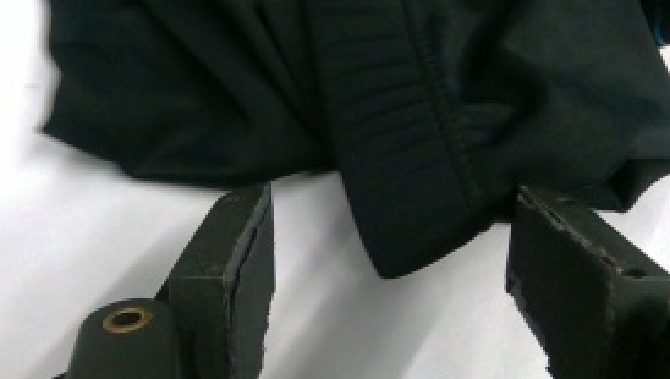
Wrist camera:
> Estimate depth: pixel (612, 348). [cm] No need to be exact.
Approximately 7 centimeters
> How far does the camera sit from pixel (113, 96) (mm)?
Approximately 119 millimeters
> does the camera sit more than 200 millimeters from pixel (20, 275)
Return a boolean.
False
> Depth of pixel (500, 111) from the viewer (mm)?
Approximately 100 millimeters
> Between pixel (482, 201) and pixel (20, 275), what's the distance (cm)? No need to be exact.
Approximately 10 centimeters
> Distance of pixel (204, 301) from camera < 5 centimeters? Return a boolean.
False
